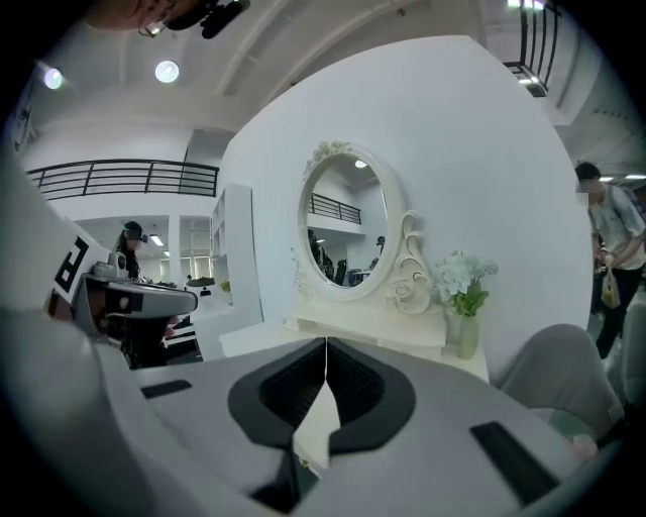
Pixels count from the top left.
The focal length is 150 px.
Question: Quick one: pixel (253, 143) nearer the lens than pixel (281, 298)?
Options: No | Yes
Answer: No

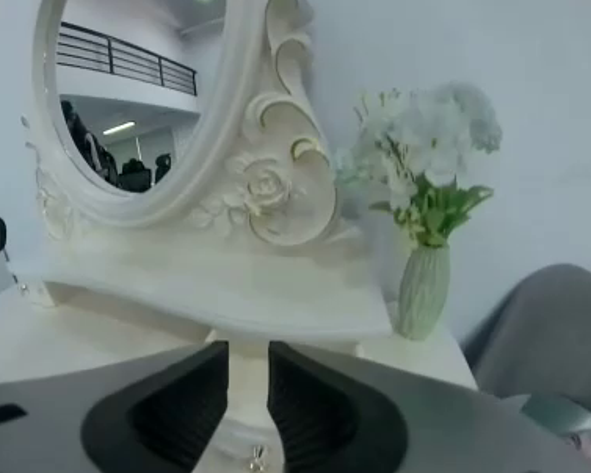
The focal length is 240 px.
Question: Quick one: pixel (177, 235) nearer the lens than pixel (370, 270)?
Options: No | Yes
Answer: No

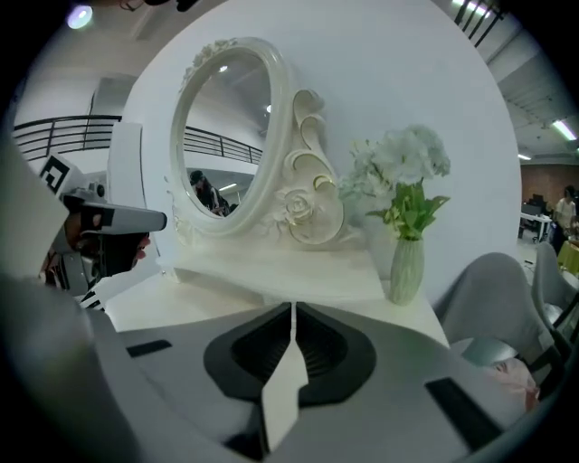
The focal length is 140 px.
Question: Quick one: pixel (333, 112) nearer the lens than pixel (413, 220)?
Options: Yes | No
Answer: No

